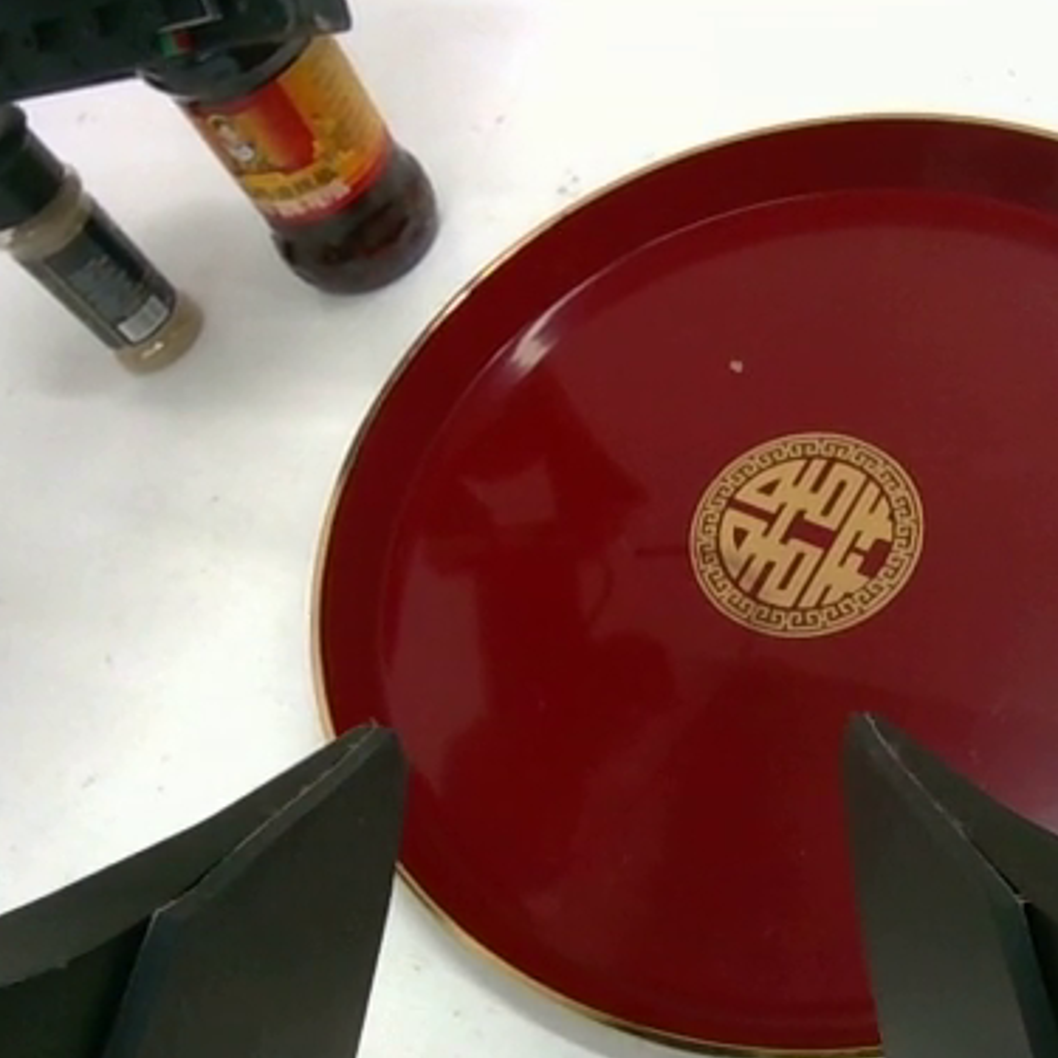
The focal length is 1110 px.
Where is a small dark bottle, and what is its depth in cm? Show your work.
Location: (286, 114)
Endpoints: (247, 193), (371, 99)
Span in the image = √((371 − 247)² + (193 − 99)²) = 156 px
Physical span ≈ 5.5 cm
Distance = focal length × physical span / span in the image = 1110 × 5.5 / 156 = 39.1 cm
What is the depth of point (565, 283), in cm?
40.4
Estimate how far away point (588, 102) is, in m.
0.459
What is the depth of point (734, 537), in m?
0.341
